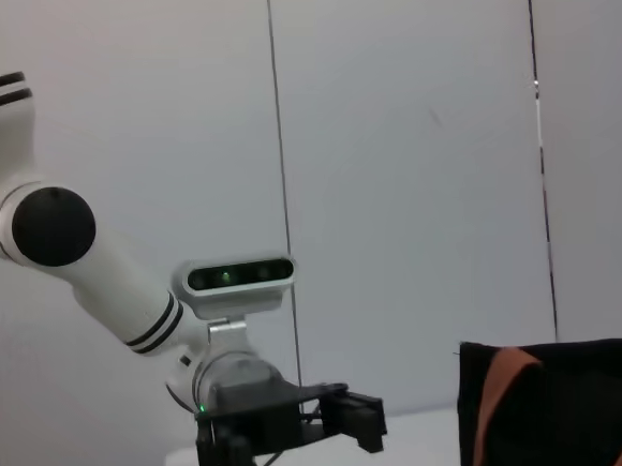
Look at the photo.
<question>Tell me if point x=215, y=183 is nearer to the camera than 50 cm.</question>
<answer>no</answer>
<question>What's the as-the-crow-flies distance from the pale panelled wall near x=401, y=161 to point x=212, y=19? A rough figure will do.</question>
<answer>approx. 33 cm</answer>
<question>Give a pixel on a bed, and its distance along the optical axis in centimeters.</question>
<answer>no bed visible</answer>
<question>what is distance between point x=386, y=91 and point x=279, y=90
A rough figure will do.</question>
<answer>approx. 16 cm</answer>
